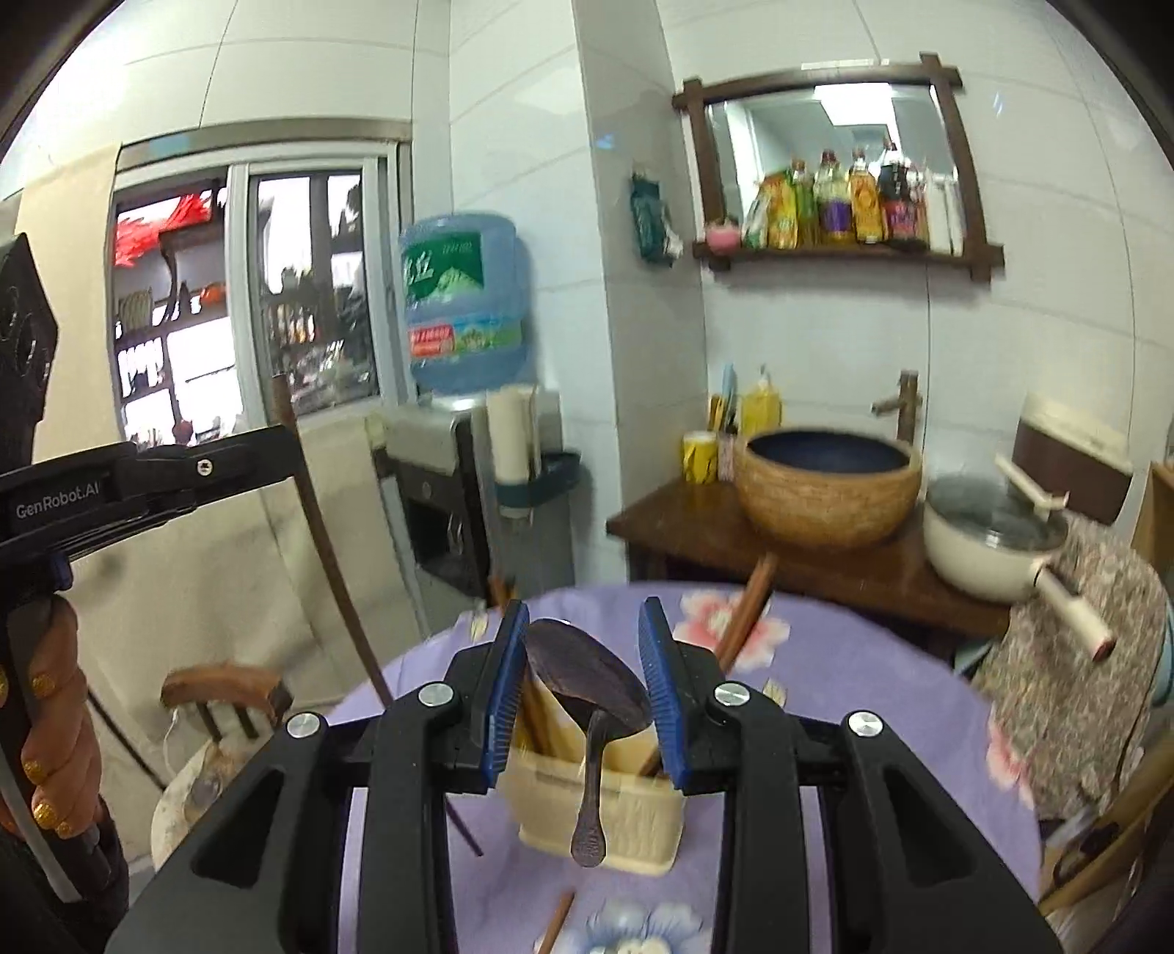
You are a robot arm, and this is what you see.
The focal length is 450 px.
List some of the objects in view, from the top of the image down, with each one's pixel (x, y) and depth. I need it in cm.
- blue water jug: [467, 290]; 80.3 cm
- brown faucet: [908, 401]; 76.1 cm
- yellow soap bottle: [761, 407]; 102.7 cm
- yellow cup: [699, 448]; 106.2 cm
- woven basin: [803, 486]; 66.0 cm
- brown wooden chopstick: [759, 588]; 24.7 cm
- cream plastic container: [642, 819]; 23.1 cm

